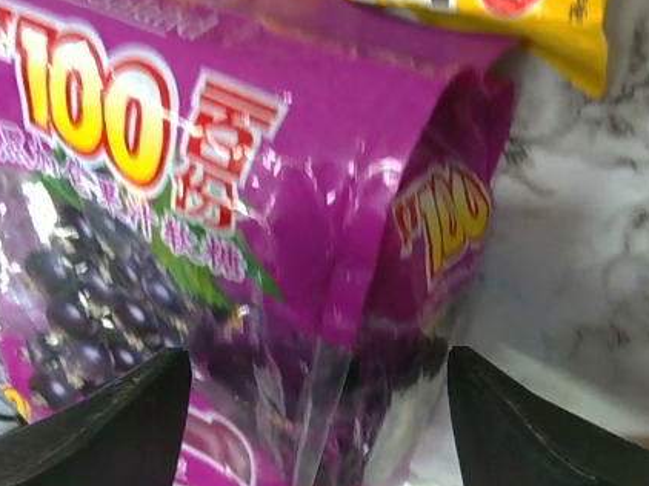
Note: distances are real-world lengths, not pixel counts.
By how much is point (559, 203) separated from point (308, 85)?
0.214 ft

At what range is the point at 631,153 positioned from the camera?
0.383ft

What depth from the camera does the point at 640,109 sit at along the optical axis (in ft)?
0.372

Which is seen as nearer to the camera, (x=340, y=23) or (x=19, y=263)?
(x=340, y=23)

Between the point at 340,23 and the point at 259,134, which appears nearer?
the point at 259,134

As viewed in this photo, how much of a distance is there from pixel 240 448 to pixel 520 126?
0.104m

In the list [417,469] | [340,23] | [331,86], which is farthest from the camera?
[417,469]

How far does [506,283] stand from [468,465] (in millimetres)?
47

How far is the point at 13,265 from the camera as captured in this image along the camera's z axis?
0.518ft

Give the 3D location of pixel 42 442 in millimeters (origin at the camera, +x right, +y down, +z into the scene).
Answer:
(-41, 29, 87)

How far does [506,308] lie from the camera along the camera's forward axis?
15.0 centimetres

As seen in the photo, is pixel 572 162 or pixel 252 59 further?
pixel 572 162

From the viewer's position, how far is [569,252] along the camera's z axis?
13.3cm

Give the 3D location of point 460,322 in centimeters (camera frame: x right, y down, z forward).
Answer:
(3.7, 2.2, 16.2)

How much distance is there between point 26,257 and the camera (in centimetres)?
15.5

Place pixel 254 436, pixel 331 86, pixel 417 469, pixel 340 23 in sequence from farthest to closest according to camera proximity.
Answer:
pixel 417 469
pixel 254 436
pixel 340 23
pixel 331 86

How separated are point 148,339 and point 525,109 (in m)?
0.104

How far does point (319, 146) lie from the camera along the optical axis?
9.6 centimetres

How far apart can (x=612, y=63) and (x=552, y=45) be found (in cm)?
1.4

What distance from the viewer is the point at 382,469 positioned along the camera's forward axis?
0.149 meters

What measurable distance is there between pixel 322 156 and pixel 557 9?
4.8cm

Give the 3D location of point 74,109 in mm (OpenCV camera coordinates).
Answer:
(-49, -26, 121)

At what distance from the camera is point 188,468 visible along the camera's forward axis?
180 millimetres
